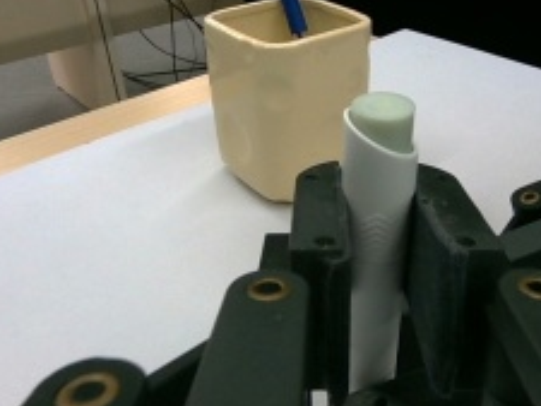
Q: For this image, determine the depth of the white pen seen at (378, 231). Reply in plain English.
A: I'd estimate 92 millimetres.
Q: How far is the spot at pixel (289, 73) from where the picture was taken? Reply in plain English.
A: It's roughly 283 millimetres from the lens.
Q: What depth would a depth sensor at the camera report for the spot at pixel (446, 294)? Reply in plain English.
A: Looks like 75 millimetres.
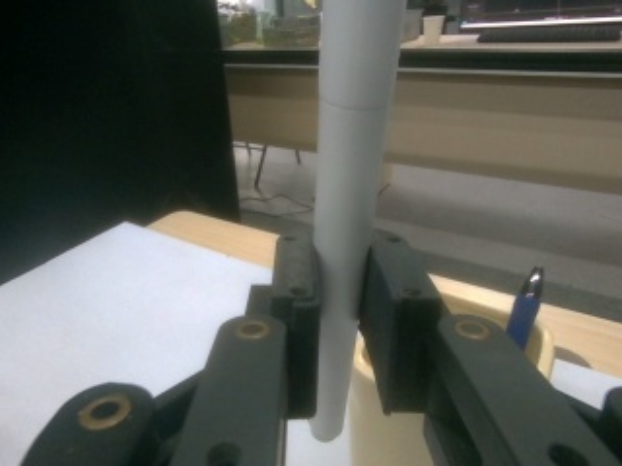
Q: For this image, determine the depth of the spot at pixel (61, 134). Reply in plain English.
A: I'd estimate 917 millimetres.
Q: How far is the spot at pixel (12, 138) from where the picture was taken? Reply in plain English.
A: It's roughly 818 millimetres from the lens.
Q: What depth would a depth sensor at the camera report for the spot at pixel (455, 90)? Reply in plain English.
A: Looks like 1483 millimetres.
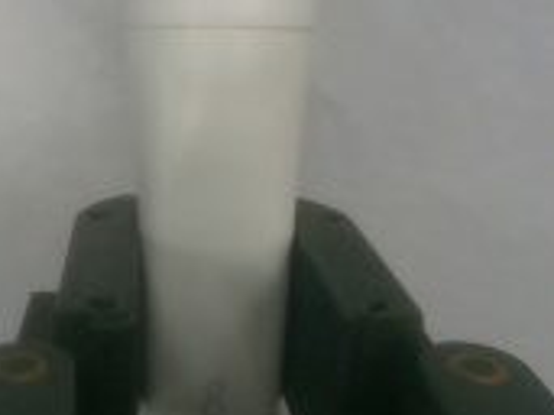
Q: For this image, determine the depth of the white tube seen at (225, 141). Reply in plain English.
A: I'd estimate 80 millimetres.
Q: How far is the spot at pixel (115, 325) from where the picture was taken? Reply in plain English.
A: It's roughly 70 millimetres from the lens.
Q: What depth would a depth sensor at the camera report for the spot at pixel (332, 254)? Reply in plain English.
A: Looks like 85 millimetres.
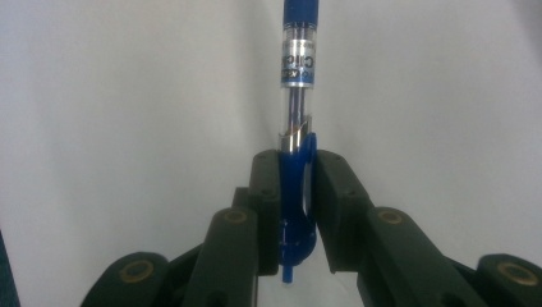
Q: For this image, determine the depth of the spot at pixel (537, 118). Reply in plain English.
A: I'd estimate 145 millimetres.
Q: How far is the spot at pixel (232, 229) from where the picture was taken? Reply in plain English.
A: It's roughly 64 millimetres from the lens.
Q: What depth would a depth sensor at the camera report for the spot at pixel (491, 232)? Reply in plain English.
A: Looks like 140 millimetres.
